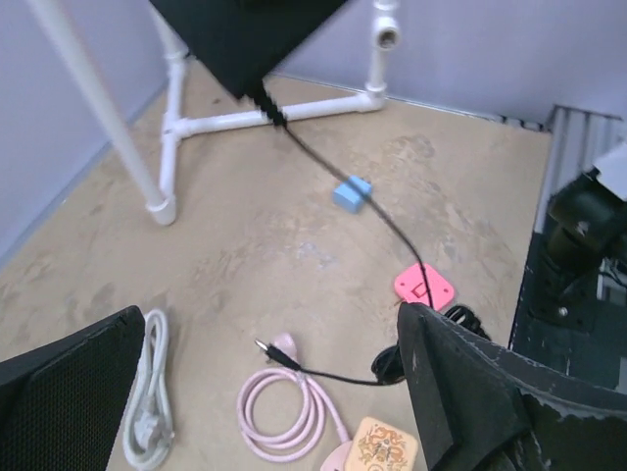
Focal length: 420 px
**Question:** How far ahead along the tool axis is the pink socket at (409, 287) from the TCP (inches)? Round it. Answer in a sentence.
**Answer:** Counting only the direction the gripper points, the pink socket at (409, 287) is ahead of the jaw tips by 9 in.

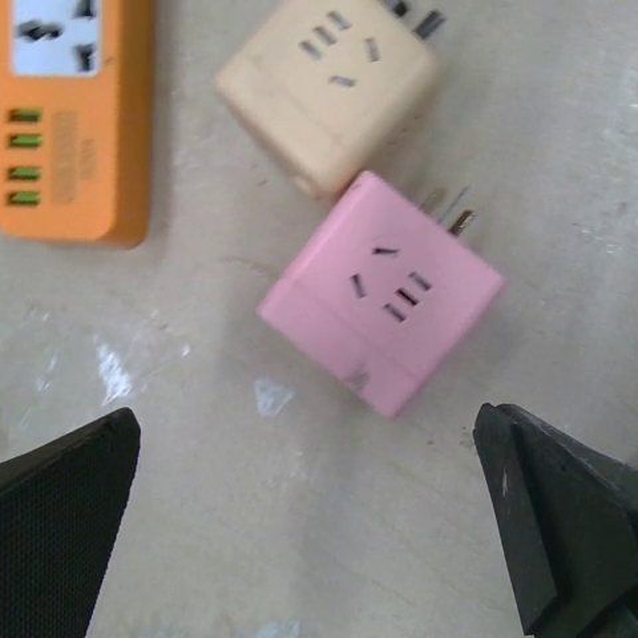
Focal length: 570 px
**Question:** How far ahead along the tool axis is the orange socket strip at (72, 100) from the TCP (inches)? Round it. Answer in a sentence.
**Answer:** Counting only the direction the gripper points, the orange socket strip at (72, 100) is ahead of the jaw tips by 5 in.

